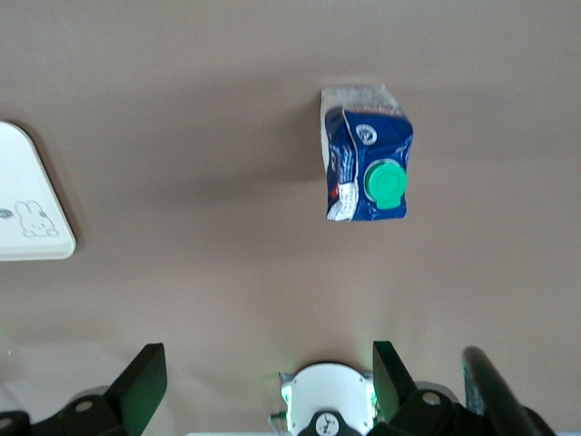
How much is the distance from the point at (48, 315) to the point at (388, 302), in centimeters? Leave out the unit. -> 62.5
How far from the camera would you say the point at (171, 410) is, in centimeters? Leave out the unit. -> 78.0
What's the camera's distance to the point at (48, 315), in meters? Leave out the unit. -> 0.657
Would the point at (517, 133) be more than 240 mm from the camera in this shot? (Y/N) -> Y.
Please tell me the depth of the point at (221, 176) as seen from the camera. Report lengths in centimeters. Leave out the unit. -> 48.9
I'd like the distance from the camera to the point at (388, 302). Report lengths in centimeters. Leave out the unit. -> 57.9
